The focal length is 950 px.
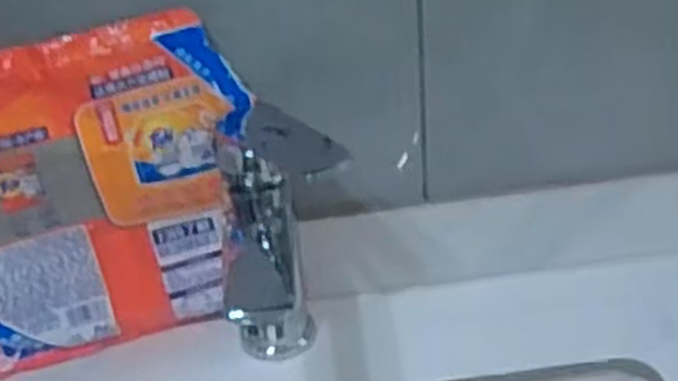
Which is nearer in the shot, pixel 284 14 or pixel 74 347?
pixel 284 14

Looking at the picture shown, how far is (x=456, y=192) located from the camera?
626 millimetres

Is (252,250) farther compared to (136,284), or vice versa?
(136,284)

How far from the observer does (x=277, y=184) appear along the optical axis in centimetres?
54.3

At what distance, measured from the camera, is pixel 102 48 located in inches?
21.29

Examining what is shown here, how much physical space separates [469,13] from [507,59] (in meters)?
0.040

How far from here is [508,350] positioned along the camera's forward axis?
1.950 feet

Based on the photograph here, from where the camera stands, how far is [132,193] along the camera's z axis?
578 millimetres

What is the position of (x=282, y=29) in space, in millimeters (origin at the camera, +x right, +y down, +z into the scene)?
(-33, -94, 552)

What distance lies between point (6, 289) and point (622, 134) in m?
0.400

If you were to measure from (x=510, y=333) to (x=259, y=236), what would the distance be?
0.181 meters

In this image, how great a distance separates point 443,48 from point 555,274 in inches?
6.86

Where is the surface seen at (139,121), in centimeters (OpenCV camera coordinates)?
(-11.9, -4.1, 56.1)

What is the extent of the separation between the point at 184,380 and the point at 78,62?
0.678 ft

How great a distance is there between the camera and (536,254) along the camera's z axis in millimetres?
637

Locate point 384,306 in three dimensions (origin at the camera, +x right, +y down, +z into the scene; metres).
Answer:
(0.030, 0.078, 0.639)

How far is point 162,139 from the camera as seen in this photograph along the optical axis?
562mm

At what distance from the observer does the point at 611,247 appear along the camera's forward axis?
63.2 centimetres

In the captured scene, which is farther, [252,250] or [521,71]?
[521,71]

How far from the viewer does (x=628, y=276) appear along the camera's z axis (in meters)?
0.634

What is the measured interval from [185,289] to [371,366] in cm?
12.9
